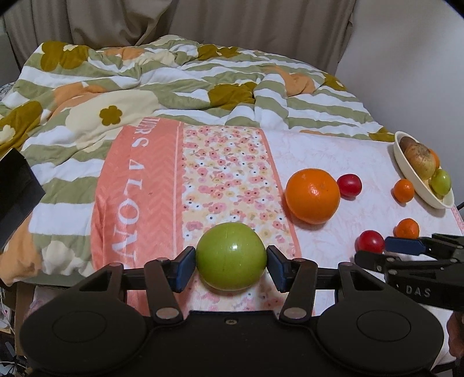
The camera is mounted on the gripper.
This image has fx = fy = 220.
Prompt: Suppose the image is a map with north at the top. Is the red tomato seen at (350,185) north of the green apple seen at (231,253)?
Response: yes

Prompt: If the red tomato seen at (350,185) gets picked up only if it is not closer to the camera than the green apple, does the red tomato seen at (350,185) get picked up?
Response: yes

Prompt: If a divider were set up midway between the red tomato seen at (350,185) and the green apple, which compartment would the green apple end up in, from the camera's view: left or right?
Response: left

Prompt: A person stands across from the camera looking straight at it. To that person, is the red tomato seen at (350,185) on the right or left side of the green apple?
Response: left

